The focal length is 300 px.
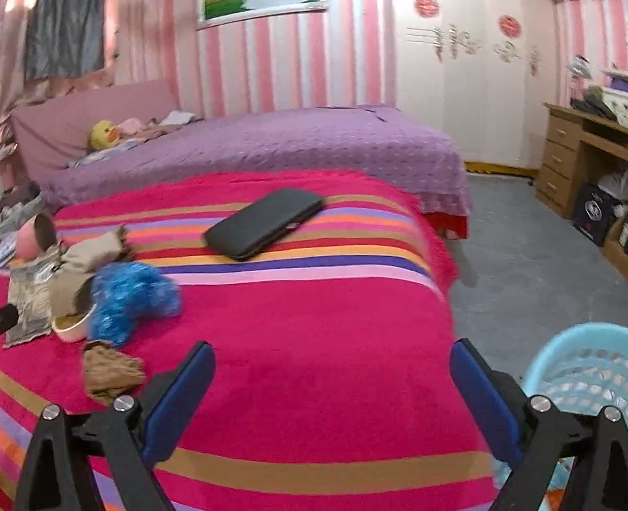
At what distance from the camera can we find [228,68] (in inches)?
99.21

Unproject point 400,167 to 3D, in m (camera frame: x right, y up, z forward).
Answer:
(0.296, 0.305, 0.970)

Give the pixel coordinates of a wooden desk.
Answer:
(595, 165)

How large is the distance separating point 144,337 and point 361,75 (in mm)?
2959

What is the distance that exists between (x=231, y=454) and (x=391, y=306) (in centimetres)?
16.3

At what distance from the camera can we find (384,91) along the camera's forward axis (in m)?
2.544

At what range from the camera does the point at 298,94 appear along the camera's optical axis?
2644 mm

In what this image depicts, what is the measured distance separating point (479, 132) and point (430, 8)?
3.726ft

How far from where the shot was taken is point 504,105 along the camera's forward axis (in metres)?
1.905

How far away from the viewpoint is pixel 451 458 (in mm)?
124

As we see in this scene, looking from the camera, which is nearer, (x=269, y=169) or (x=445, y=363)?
(x=445, y=363)

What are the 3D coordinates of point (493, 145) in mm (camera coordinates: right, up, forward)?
(1539, 954, 2103)

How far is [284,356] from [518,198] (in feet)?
7.264

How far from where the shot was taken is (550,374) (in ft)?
0.622

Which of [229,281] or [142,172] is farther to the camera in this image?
[142,172]

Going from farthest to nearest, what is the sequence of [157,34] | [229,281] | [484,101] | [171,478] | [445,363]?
[157,34]
[484,101]
[229,281]
[445,363]
[171,478]

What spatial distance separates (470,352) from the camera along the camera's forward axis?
0.092 m

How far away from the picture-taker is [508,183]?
6.640 ft
